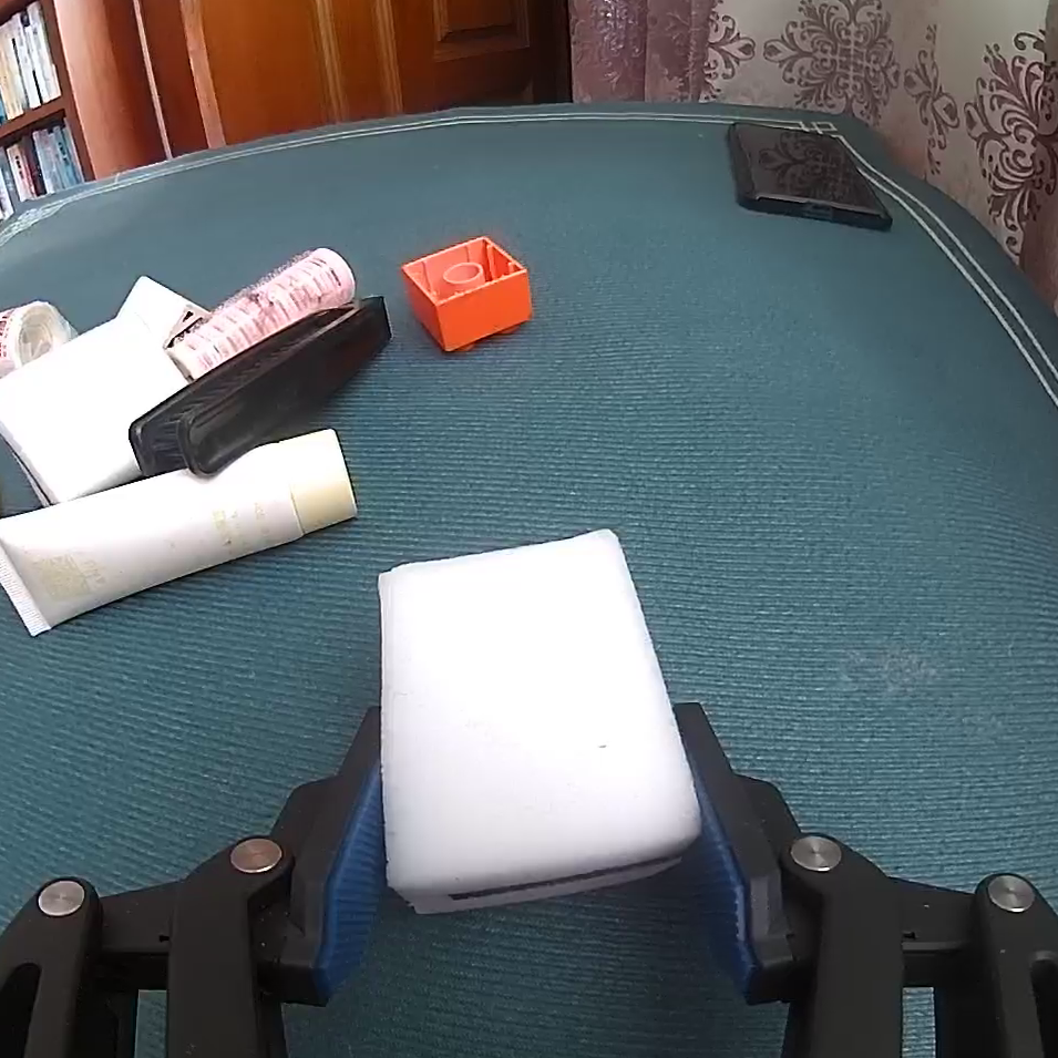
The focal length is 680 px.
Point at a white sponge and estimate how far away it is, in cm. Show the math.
Location: (529, 720)
Edges: (381, 747), (668, 697)
Size in the image = √((668 - 381)² + (747 - 697)²) = 291 px
Physical size ≈ 4.5 cm
Distance from the camera = focal length × physical size / size in the image = 680 × 4.5 / 291 = 10.5 cm
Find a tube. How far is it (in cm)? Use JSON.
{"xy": [174, 532], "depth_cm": 14.7}
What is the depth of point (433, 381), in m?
0.205
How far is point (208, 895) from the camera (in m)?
0.066
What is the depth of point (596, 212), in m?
0.289
